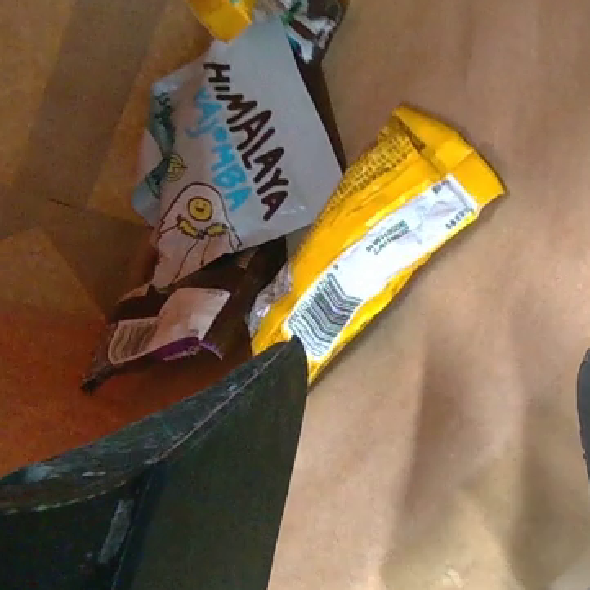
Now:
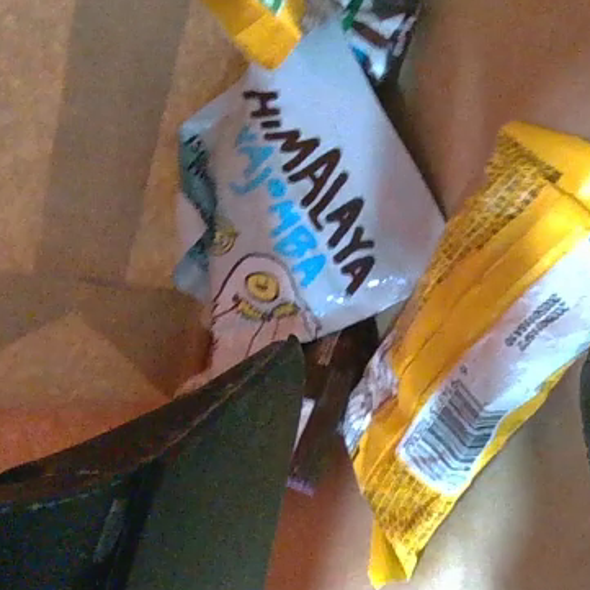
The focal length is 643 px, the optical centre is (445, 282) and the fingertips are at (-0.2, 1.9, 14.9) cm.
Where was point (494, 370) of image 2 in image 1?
[356, 267]
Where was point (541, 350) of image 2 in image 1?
[388, 255]
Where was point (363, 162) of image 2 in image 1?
[287, 122]
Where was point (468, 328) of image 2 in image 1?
[344, 239]
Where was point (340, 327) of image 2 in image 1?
[257, 244]
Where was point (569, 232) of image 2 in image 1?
[421, 182]
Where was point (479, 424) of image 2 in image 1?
[341, 305]
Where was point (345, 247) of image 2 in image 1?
[266, 183]
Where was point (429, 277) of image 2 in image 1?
[326, 206]
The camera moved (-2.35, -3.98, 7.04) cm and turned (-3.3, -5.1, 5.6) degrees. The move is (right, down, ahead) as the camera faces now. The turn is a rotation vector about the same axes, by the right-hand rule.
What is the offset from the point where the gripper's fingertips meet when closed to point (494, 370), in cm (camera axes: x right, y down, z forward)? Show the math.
Match in image 1: (356, 267)
Lens distortion: small
Without the rotation = (356, 267) rotated by (3.3, 5.1, -5.6) degrees = (411, 236)
Parallax in y = 236 - 370 = -134 px
Pixels from centre = 236 - 282 = -46 px
Depth = (focal length * move down - pixels from centre * move ahead) / parallax = (643 * (-3.98) - (-46) * 7.04) / (-134) = (-2559.14 - (-323.84)) / (-134) = -2235.3 / (-134) = 16.7 cm
Right of the camera = (x - centre x) * depth / focal length = (494 - 445) * 16.7 / 643 = 1.3 cm
Down from the camera = (y - centre y) * depth / focal length = (370 - 282) * 16.7 / 643 = 2.3 cm
Offset = (right, down, depth) - fingertips = (1.3, 2.3, 16.7) - (-0.2, 1.9, 14.9) = (1.5, 0.4, 1.8) cm
Would the fingertips close on that exact spot? maybe
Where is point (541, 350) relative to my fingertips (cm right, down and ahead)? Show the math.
Match in image 1: (388, 255)
Lens distortion: small
Without the rotation = (388, 255) rotated by (3.3, 5.1, -5.6) degrees = (441, 221)
Parallax in y = 221 - 350 = -129 px
Pixels from centre = 221 - 282 = -61 px
Depth = (focal length * move down - pixels from centre * move ahead) / parallax = (643 * (-3.98) - (-61) * 7.04) / (-129) = (-2559.14 - (-429.44)) / (-129) = -2129.7 / (-129) = 16.5 cm
Right of the camera = (x - centre x) * depth / focal length = (541 - 445) * 16.5 / 643 = 2.5 cm
Down from the camera = (y - centre y) * depth / focal length = (350 - 282) * 16.5 / 643 = 1.7 cm
Offset = (right, down, depth) - fingertips = (2.5, 1.7, 16.5) - (-0.2, 1.9, 14.9) = (2.7, -0.2, 1.6) cm
Would the fingertips close on that exact spot? maybe
